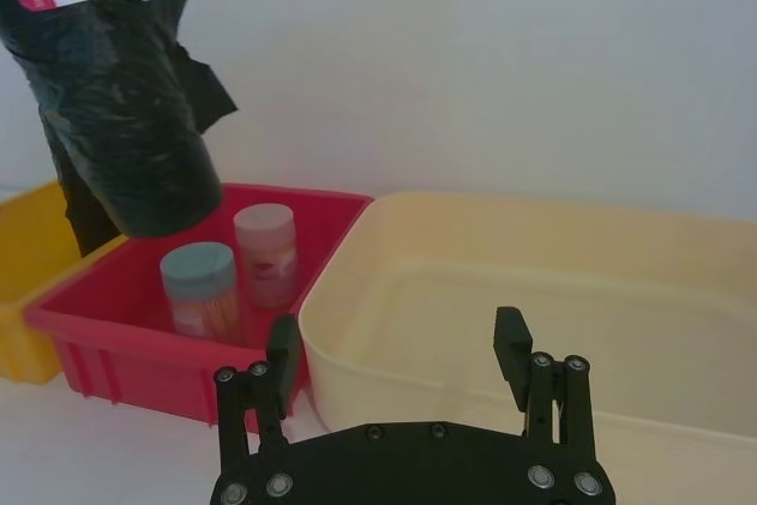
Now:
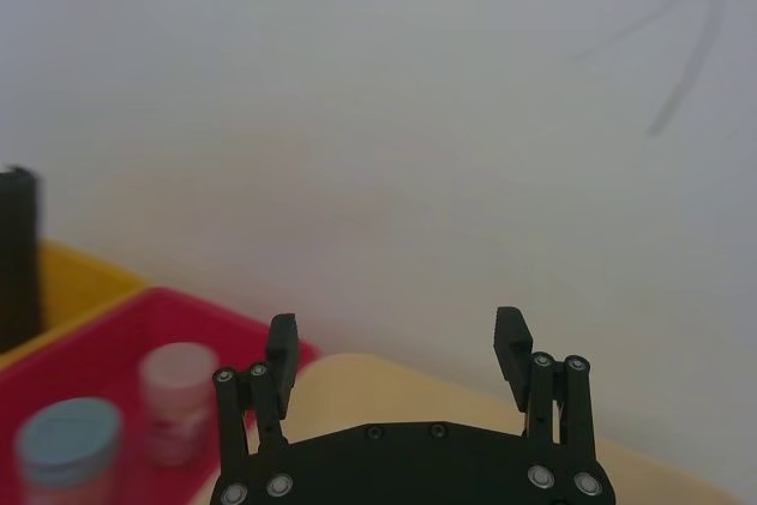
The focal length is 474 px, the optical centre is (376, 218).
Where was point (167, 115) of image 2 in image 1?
[262, 24]
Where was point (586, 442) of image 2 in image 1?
on the gripper
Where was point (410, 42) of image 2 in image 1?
out of view
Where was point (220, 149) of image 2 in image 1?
[314, 43]
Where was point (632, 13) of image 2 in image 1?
out of view
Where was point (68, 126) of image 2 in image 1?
hidden
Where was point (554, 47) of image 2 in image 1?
out of view
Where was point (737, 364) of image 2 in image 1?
out of view
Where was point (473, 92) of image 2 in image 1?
out of view
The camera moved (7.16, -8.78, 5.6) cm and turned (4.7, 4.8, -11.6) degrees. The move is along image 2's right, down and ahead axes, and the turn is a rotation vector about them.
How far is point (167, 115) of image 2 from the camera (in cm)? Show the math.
Same point in image 1: (262, 24)
Lens distortion: small
With the camera's turn undone = (262, 24) rotated by (-4.7, -4.8, 11.6) degrees = (261, 42)
Shift in x = 261 - 167 = 94 px
Pixels from centre = 261 - 376 = -115 px
Depth = (focal length * move right - pixels from centre * move ahead) / shift = (474 * 7.16 - (-115) * 5.6) / 94 = (3393.84 - (-644)) / 94 = 4037.84 / 94 = 43.0 cm
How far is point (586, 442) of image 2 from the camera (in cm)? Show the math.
Same point in image 1: it moves with the camera, so can't triangulate
Estimated depth: about 12.0 cm
